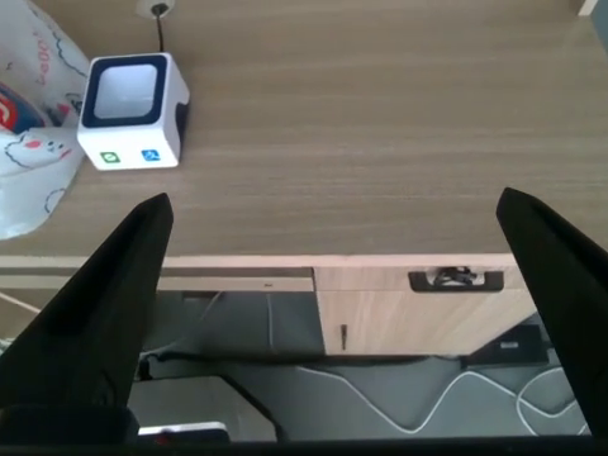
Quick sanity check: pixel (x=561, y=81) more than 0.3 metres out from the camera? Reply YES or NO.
YES.

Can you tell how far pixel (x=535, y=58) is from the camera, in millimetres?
499 millimetres.

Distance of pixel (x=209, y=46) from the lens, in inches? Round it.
22 inches.

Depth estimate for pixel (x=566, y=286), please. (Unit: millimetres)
94 millimetres.

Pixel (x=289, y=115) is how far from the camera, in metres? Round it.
0.48 metres.

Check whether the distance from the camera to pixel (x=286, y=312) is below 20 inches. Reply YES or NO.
NO.

